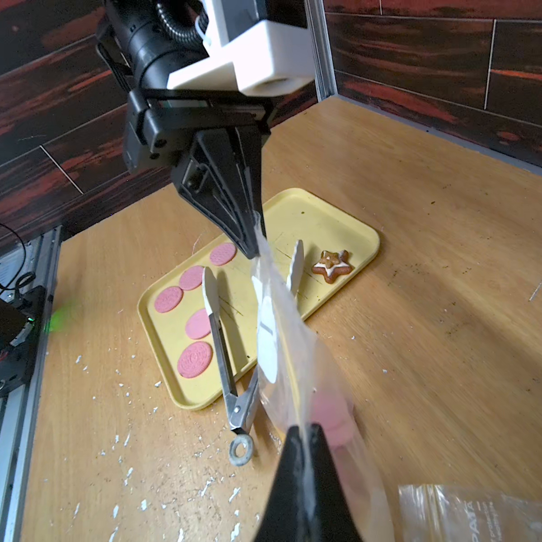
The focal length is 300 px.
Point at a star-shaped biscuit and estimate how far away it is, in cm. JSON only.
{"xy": [333, 266], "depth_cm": 38.4}
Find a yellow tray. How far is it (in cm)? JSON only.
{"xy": [300, 217], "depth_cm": 48.2}
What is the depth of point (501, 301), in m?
0.307
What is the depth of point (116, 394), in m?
0.365
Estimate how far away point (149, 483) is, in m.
0.289
